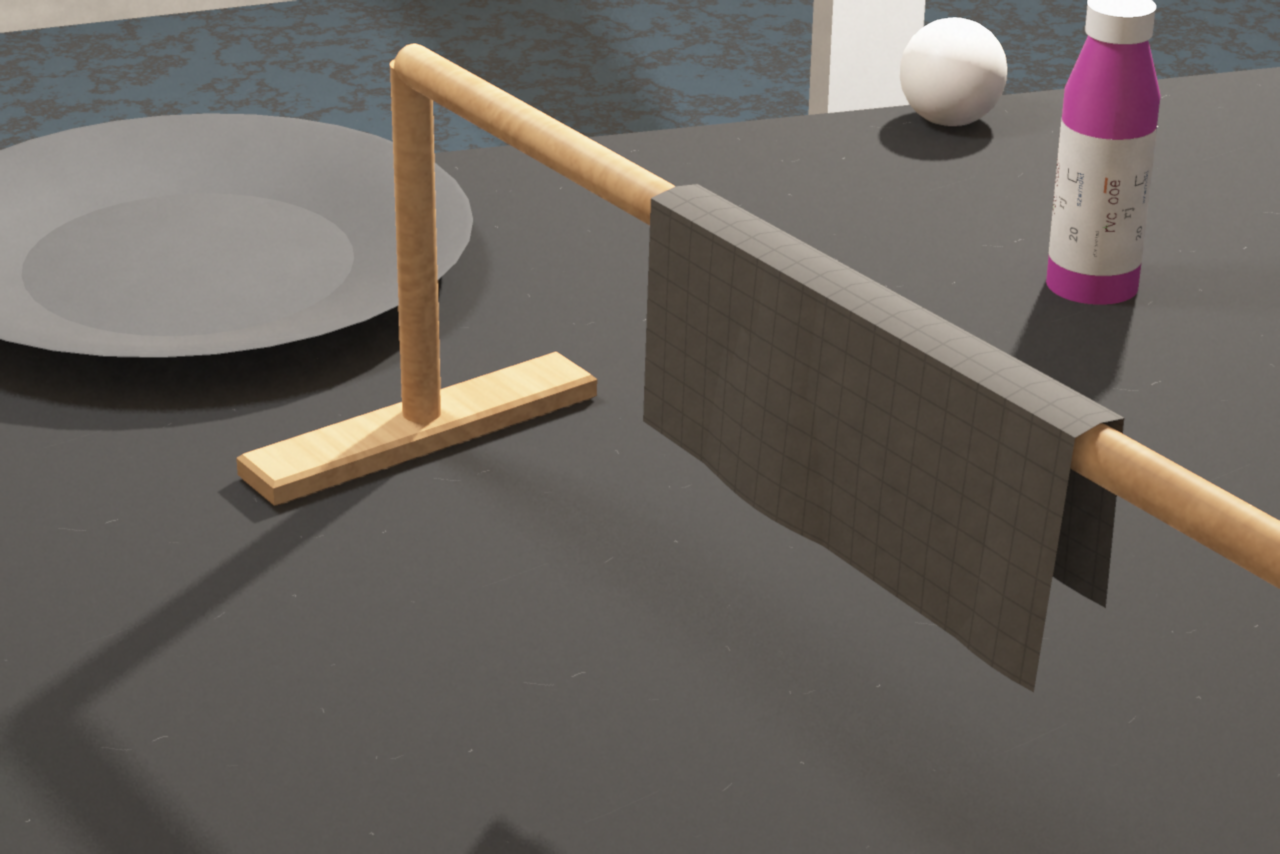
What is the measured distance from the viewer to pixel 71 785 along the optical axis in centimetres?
91.9

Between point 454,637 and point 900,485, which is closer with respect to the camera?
point 900,485

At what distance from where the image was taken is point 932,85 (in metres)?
1.404

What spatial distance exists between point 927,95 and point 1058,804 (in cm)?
57.7

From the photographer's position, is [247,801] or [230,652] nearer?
[247,801]

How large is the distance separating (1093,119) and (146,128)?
1.580 ft

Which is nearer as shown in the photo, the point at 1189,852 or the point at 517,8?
the point at 1189,852

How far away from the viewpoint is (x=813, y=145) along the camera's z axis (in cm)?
141.1

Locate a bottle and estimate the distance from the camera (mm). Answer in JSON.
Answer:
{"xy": [1105, 157], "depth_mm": 1216}

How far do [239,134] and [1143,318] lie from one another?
465mm

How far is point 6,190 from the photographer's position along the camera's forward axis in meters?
1.312

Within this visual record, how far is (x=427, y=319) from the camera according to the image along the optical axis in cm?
109.8

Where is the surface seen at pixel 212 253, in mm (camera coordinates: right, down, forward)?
(-203, -83, 1278)

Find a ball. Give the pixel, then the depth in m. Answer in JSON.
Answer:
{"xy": [953, 72], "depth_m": 1.399}

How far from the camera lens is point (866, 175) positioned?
1378 millimetres

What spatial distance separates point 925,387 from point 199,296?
0.504 metres

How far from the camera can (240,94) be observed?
3670 millimetres

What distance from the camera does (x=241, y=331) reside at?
1.205 metres

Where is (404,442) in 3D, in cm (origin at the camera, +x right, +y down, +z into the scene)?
(-9.7, 0.6, 110.9)
